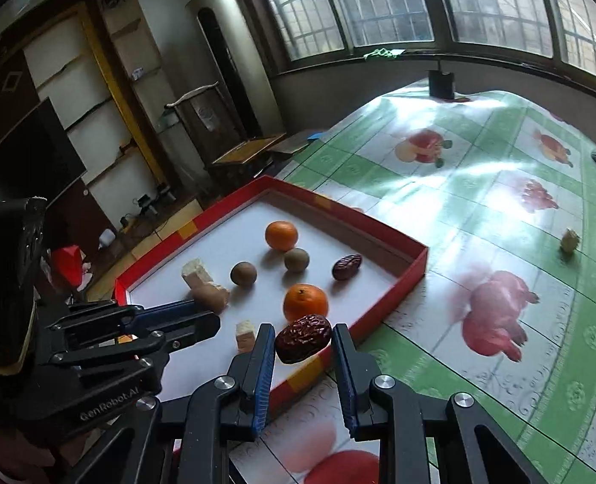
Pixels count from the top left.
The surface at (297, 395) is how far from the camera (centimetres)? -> Its depth is about 16.4 centimetres.
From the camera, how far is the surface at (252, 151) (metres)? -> Approximately 1.534 metres.
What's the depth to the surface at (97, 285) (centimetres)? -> About 142.3 centimetres.
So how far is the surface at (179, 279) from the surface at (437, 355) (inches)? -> I get 11.2 inches.
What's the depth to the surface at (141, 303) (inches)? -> I'd estimate 11.1 inches.
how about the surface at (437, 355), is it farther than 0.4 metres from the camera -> no
